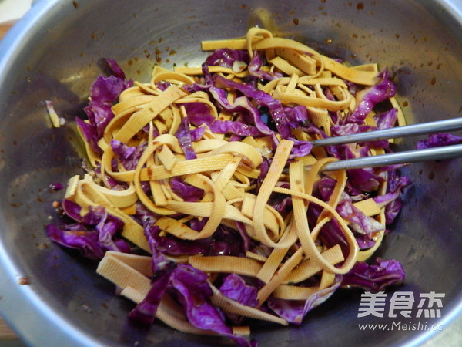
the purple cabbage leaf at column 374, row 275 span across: 0.7 inches
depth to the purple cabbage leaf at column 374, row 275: 9.9 inches
